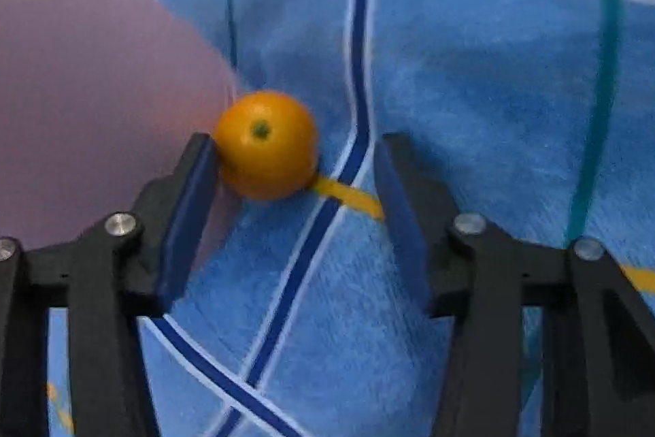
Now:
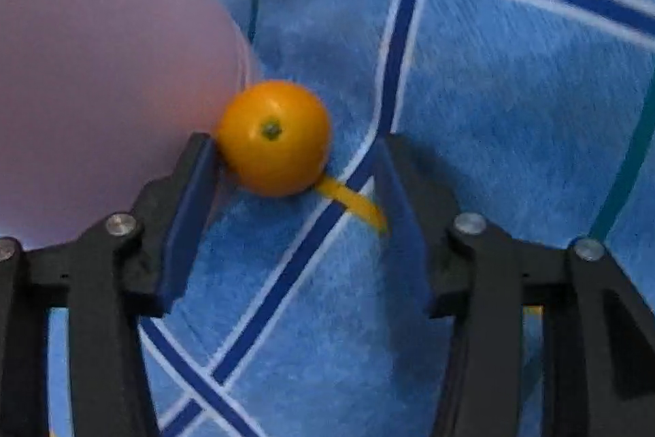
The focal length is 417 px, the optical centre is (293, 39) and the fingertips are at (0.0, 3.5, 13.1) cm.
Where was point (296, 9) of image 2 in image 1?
[269, 30]
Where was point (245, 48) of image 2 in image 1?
[230, 74]
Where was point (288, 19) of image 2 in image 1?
[264, 40]
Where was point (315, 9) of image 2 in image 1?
[285, 26]
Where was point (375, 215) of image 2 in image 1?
[369, 204]
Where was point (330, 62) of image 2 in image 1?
[307, 72]
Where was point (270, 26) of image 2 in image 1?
[249, 50]
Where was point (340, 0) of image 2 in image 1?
[304, 13]
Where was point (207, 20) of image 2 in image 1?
[190, 52]
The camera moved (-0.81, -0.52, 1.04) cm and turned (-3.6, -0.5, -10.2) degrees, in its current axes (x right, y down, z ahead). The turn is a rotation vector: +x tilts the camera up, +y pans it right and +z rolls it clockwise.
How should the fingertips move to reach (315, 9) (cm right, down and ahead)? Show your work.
Same point in image 1: (285, 26)
Lens distortion: small
Corrected for the turn = (285, 26) rotated by (3.6, 0.5, 10.2) degrees = (293, -1)
Shift in x = 293 - 315 = -22 px
Pixels from centre = 293 - 293 = 0 px
Depth = (focal length * move right - pixels from centre * move ahead) / shift = (417 * (-0.81) - 0 * 1.04) / (-22) = (-337.77 - 0) / (-22) = -337.77 / (-22) = 15.4 cm
Right of the camera = (x - centre x) * depth / focal length = (315 - 293) * 15.4 / 417 = 0.8 cm
Down from the camera = (y - centre y) * depth / focal length = (9 - 39) * 15.4 / 417 = -1.1 cm
From the fingertips = (right, down, depth) - fingertips = (0.8, -1.1, 15.4) - (0.0, 3.5, 13.1) = (0.8, -4.6, 2.3) cm
Between the fingers? no
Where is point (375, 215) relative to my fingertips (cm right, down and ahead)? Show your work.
Same point in image 1: (369, 204)
Lens distortion: too large to triangulate
Depth ≈ 11.3 cm
Right of the camera ≈ 2.4 cm
Down from the camera ≈ 5.1 cm
From the fingertips = (right, down, depth) - fingertips = (2.4, 5.1, 11.3) - (0.0, 3.5, 13.1) = (2.4, 1.6, -1.8) cm
Between the fingers? maybe
